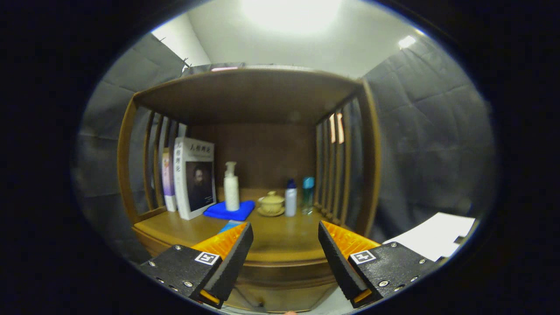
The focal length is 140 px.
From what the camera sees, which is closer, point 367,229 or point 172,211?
point 367,229

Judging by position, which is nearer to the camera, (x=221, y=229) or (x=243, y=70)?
(x=243, y=70)

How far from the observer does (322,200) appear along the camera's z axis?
0.432m

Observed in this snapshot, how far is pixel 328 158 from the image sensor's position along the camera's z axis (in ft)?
1.324

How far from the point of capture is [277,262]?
0.611 ft

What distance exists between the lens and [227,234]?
0.112 meters

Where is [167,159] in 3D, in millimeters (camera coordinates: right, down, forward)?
(-353, -13, 330)

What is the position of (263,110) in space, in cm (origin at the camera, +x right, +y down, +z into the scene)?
(-5.8, -17.4, 38.4)

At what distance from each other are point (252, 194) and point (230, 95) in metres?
0.400

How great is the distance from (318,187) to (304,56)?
92.89 inches

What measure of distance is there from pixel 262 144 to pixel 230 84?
31.9cm

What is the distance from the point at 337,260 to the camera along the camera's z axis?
0.072 meters

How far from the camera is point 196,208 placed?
0.350m

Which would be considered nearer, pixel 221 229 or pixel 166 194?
pixel 221 229

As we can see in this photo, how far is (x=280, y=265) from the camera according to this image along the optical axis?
179 mm

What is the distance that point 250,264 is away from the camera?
176mm

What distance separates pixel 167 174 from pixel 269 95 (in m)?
0.390

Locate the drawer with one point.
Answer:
(280, 280)
